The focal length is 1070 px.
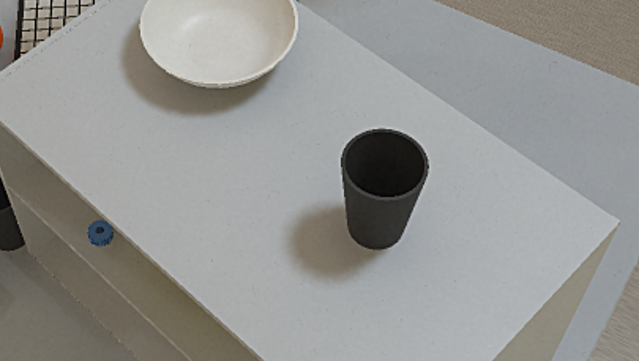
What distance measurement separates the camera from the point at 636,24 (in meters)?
2.57

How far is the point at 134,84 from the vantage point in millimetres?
973

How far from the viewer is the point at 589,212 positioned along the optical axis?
3.004 ft

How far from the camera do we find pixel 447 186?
0.92 meters

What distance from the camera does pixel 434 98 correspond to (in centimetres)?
97.6

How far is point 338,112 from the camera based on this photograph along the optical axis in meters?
0.96

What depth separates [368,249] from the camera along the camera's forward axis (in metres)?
0.89

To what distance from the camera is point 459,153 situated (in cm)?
94.3
